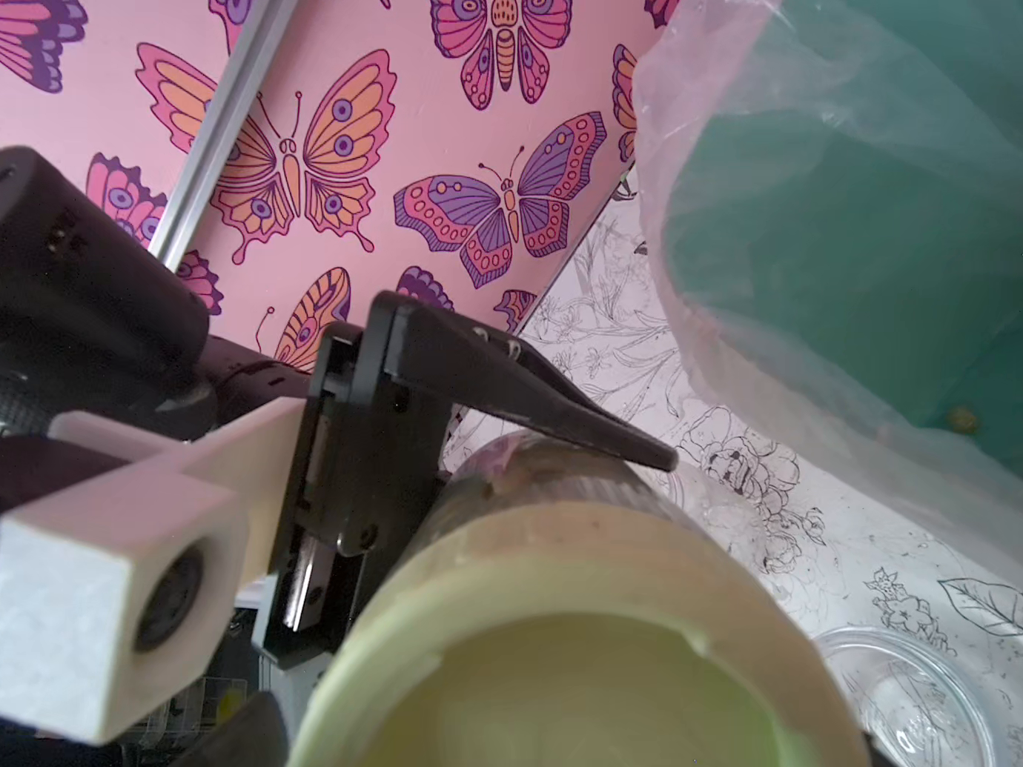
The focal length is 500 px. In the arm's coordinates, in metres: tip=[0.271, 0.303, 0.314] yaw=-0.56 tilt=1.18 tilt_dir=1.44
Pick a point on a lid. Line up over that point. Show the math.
Lid: pixel (911, 696)
Where the gripper would land: (911, 746)
Error right in the image ~ 0.008 m
Error up in the image ~ 0.024 m
Image right, in the arm's axes = (cos(yaw), sin(yaw)) = (cos(-0.56), sin(-0.56)) = (0.847, -0.531)
Image up, in the arm's axes = (-sin(yaw), cos(yaw)) = (0.531, 0.847)
Move = error right * image right + error up * image up = 0.008 * (0.847, -0.531) + 0.024 * (0.531, 0.847) = (0.020, 0.016) m
Goal = tip + move = (0.271, 0.303) + (0.020, 0.016) = (0.291, 0.319) m
Length of the move = sqrt(0.020**2 + 0.016**2) = 0.026 m
Lined up to begin with (within 0.02 m)? 0.026 >= 0.02, so no
